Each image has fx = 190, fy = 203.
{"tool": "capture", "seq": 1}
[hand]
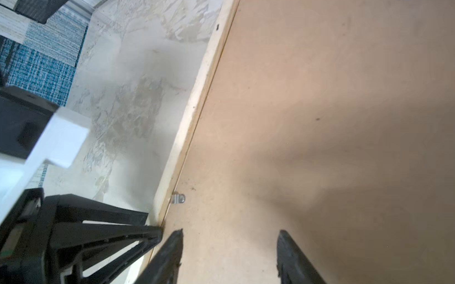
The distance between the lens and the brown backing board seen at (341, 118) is 12 cm.
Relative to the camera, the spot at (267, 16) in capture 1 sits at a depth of 17 cm.
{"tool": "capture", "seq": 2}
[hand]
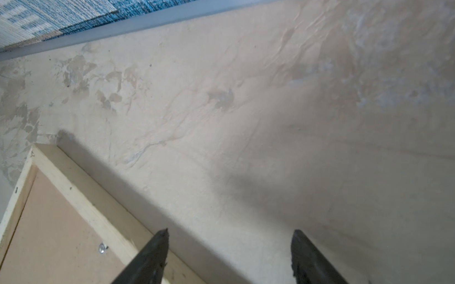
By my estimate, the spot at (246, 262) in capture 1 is 14 cm from the camera.
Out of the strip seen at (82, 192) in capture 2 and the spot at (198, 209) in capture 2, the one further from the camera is the strip seen at (82, 192) in capture 2.
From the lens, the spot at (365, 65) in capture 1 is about 12 cm away.
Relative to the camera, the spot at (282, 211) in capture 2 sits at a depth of 11 cm.
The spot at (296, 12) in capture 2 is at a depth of 13 cm.
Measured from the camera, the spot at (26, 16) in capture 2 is 26 cm away.
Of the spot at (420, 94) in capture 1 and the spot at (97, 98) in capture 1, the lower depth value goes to the spot at (420, 94) in capture 1.
